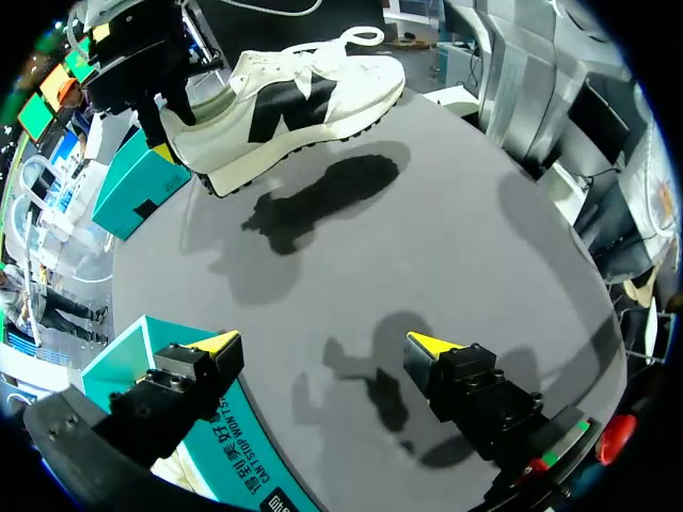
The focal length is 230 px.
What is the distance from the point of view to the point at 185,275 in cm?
35.1

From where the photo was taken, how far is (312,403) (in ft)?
0.773

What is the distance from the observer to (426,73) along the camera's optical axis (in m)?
1.837

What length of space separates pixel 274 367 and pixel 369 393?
0.125 metres

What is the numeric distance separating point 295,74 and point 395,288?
27.0 centimetres

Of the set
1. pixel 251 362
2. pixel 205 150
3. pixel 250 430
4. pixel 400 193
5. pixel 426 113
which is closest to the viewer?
pixel 205 150

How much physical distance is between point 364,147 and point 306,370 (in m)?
0.378

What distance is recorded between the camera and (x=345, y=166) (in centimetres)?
37.2

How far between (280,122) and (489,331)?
0.342 metres

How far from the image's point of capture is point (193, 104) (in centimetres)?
15.3

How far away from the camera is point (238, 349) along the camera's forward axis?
10.3cm

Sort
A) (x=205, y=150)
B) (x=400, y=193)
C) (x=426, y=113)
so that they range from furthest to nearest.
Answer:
(x=426, y=113)
(x=400, y=193)
(x=205, y=150)

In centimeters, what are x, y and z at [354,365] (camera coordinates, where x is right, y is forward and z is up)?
(2.7, 24.8, -13.4)

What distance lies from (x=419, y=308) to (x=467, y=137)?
0.363 metres

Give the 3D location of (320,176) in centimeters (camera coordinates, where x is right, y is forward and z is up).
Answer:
(-2.0, 37.3, 13.3)

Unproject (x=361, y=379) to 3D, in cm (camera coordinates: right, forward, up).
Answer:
(3.5, 23.9, -15.0)

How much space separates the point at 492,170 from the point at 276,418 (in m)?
0.526

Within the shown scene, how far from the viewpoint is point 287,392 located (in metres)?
0.247

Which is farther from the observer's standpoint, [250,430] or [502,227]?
[502,227]

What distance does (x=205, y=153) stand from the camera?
184mm

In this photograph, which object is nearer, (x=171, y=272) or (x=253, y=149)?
(x=253, y=149)

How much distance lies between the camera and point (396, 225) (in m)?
0.310

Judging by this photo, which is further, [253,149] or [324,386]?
[324,386]
